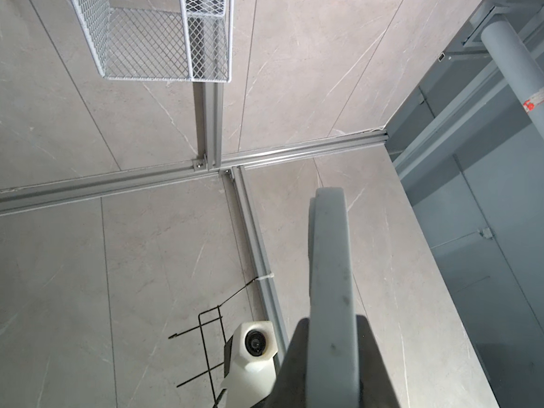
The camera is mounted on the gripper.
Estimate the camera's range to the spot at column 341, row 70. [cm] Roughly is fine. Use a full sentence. The spot at column 341, row 70 has a depth from the camera of 61 cm.
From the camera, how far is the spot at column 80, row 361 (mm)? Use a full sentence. From the lens, the spot at column 80, row 361 is about 681 mm away.
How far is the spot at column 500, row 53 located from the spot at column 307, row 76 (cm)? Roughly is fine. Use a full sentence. The spot at column 500, row 53 and the spot at column 307, row 76 sit about 163 cm from each other.
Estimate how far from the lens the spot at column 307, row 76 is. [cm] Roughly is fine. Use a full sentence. The spot at column 307, row 76 has a depth from the camera of 61 cm.
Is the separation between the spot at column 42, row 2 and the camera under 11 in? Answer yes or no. No.
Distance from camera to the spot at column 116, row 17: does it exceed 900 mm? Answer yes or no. No.
